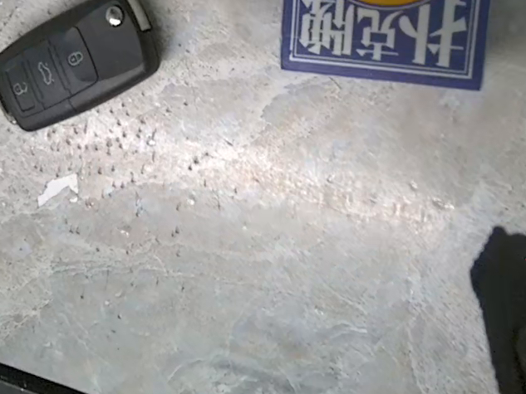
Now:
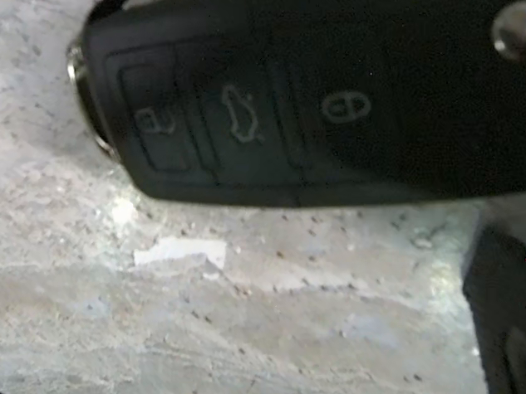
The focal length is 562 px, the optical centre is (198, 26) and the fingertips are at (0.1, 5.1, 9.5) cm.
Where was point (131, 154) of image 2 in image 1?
[14, 108]
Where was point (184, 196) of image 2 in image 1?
[36, 123]
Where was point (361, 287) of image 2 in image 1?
[136, 179]
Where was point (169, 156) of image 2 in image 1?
[27, 102]
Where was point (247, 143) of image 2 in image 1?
[50, 84]
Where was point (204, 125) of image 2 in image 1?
[35, 82]
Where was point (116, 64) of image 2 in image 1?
[4, 68]
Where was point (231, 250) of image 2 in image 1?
[79, 179]
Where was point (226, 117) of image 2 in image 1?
[41, 76]
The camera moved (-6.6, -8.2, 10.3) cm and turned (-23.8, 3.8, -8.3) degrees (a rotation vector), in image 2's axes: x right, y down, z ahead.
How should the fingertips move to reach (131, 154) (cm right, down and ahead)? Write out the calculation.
Match in image 1: (14, 108)
Lens distortion: small
Without the rotation = (14, 108) rotated by (23.8, -3.8, 8.3) degrees = (-29, -163)
Disparity in y = -163 - 154 = -317 px
Pixels from centre = -163 - 26 = -189 px
Depth = (focal length · move down - pixels from centre · move ahead) / disparity = (562 · (-8.2) - (-189) · 10.3) / (-317) = (-4608.4 - (-1946.7)) / (-317) = -2661.7 / (-317) = 8.4 cm
Right of the camera = (x - centre x) · depth / focal length = (131 - 198) · 8.4 / 562 = -1.0 cm
Down from the camera = (y - centre y) · depth / focal length = (154 - 26) · 8.4 / 562 = 1.9 cm
From the fingertips = (right, down, depth) - fingertips = (-1.0, 1.9, 8.4) - (0.1, 5.1, 9.5) = (-1.1, -3.2, -1.1) cm
If I closed now, would that point be between the fingertips? no
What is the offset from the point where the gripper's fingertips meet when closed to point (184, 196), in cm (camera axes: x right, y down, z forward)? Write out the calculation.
Match in image 1: (36, 123)
Lens distortion: small
Without the rotation = (36, 123) rotated by (23.8, -3.8, 8.3) degrees = (-6, -143)
Disparity in y = -143 - 196 = -339 px
Pixels from centre = -143 - 26 = -169 px
Depth = (focal length · move down - pixels from centre · move ahead) / disparity = (562 · (-8.2) - (-169) · 10.3) / (-339) = (-4608.4 - (-1740.7)) / (-339) = -2867.7 / (-339) = 8.5 cm
Right of the camera ≈ -0.2 cm
Down from the camera ≈ 2.4 cm
From the fingertips = (right, down, depth) - fingertips = (-0.2, 2.4, 8.5) - (0.1, 5.1, 9.5) = (-0.3, -2.7, -1.0) cm
If I closed now, would that point be between the fingertips? no
